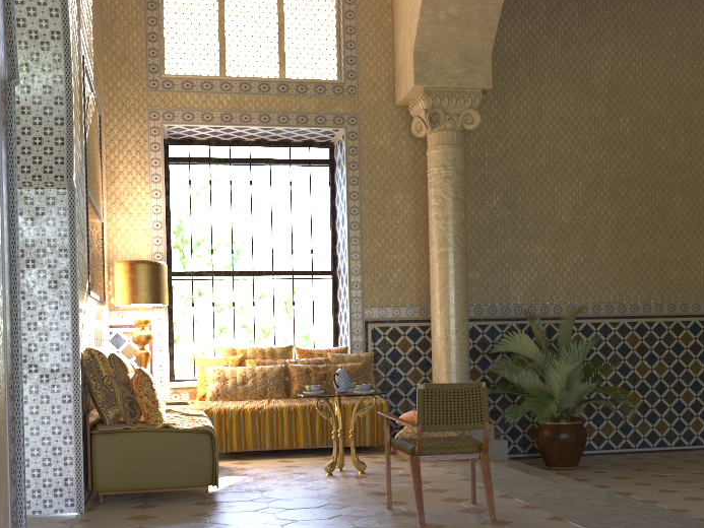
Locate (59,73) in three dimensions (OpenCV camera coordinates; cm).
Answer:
(-277, -179, 869)

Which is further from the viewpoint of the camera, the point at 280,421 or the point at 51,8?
the point at 280,421

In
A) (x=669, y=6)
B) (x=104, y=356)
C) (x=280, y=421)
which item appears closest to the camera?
(x=104, y=356)

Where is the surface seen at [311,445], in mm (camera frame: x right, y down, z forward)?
(-571, 2548, 12472)

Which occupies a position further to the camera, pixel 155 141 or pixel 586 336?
pixel 586 336

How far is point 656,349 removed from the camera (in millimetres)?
15164

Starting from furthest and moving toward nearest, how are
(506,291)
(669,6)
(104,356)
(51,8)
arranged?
(669,6) > (506,291) > (104,356) > (51,8)

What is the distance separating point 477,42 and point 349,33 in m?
2.12

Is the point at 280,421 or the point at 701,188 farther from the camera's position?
the point at 701,188

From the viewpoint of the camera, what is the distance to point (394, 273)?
14.4m

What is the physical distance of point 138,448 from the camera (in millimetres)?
8887

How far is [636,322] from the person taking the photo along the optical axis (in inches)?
596

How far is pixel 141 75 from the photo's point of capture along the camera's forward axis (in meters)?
13.9

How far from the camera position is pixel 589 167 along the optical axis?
15206 millimetres

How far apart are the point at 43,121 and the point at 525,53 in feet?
29.3

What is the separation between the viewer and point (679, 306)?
50.2ft

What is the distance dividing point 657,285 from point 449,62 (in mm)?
5240

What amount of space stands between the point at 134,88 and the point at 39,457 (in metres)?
7.08

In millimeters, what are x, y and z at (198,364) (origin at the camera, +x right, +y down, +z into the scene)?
(-2272, 1480, 13217)

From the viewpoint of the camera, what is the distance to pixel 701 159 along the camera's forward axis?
15627mm

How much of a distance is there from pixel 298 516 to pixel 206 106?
25.7ft

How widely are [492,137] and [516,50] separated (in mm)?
1499

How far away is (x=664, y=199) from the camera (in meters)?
15.4
